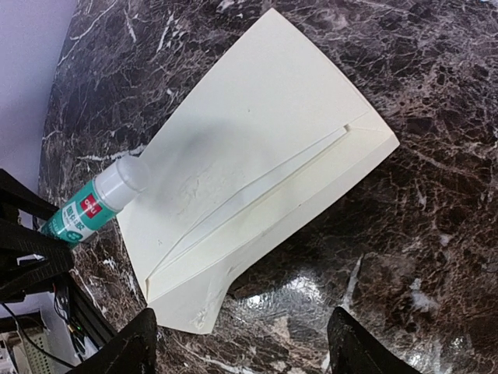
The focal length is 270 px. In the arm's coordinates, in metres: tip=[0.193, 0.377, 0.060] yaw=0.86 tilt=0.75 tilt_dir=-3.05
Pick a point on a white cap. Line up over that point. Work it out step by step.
White cap: pixel (120, 183)
Where the gripper would land: (295, 286)
Offset right in the image: about -0.059 m
Offset up in the image: about 0.056 m
Image right, in the arm's axes = (cos(yaw), sin(yaw)) = (cos(0.86), sin(0.86)) = (0.652, 0.758)
Image up, in the arm's axes = (-sin(yaw), cos(yaw)) = (-0.758, 0.652)
Move = offset right * image right + offset up * image up = -0.059 * (0.652, 0.758) + 0.056 * (-0.758, 0.652) = (-0.081, -0.008) m
Target = tip + move = (0.193, 0.377) + (-0.081, -0.008) = (0.112, 0.369) m
Distance to move = sqrt((-0.081)^2 + (-0.008)^2) = 0.081 m
Lined up before the move (within 0.02 m)? 0.081 >= 0.02, so no
